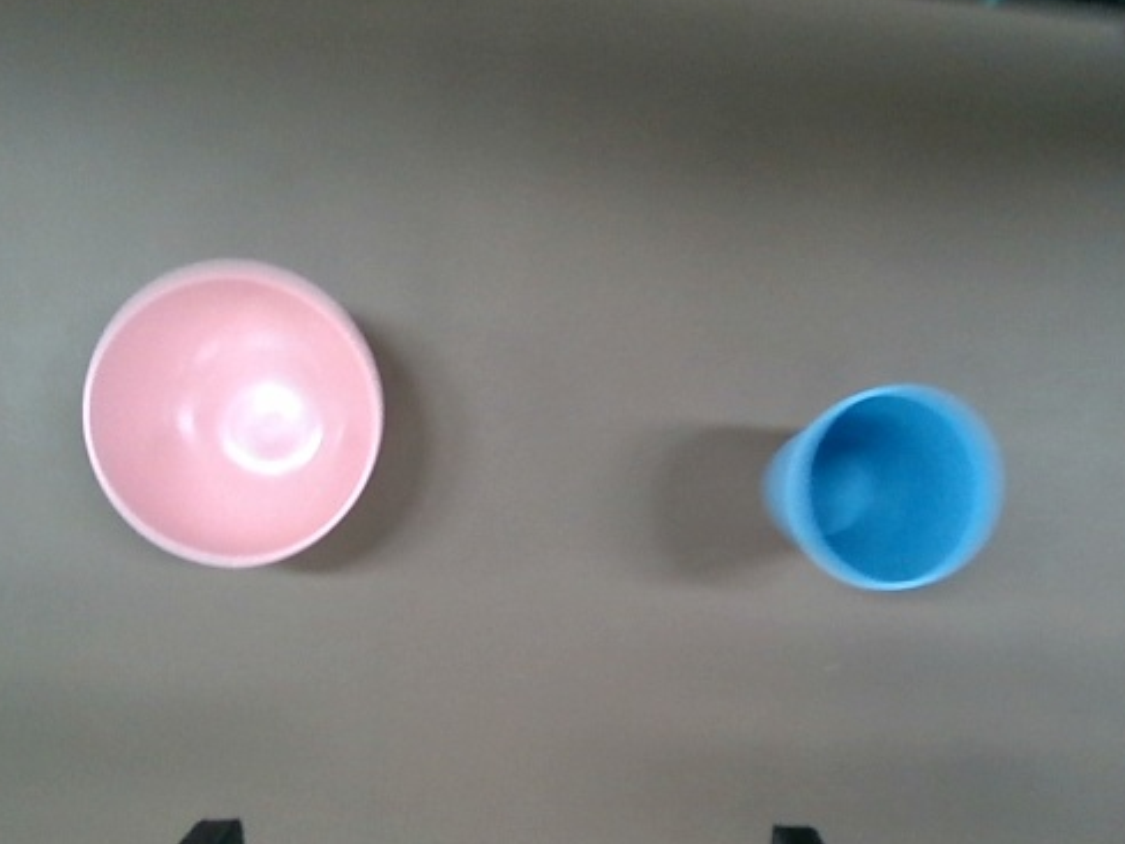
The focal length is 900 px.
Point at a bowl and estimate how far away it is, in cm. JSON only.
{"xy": [233, 407], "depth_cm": 45.1}
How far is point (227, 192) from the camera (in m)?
0.45
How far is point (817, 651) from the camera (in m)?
0.47
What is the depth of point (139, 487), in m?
0.42
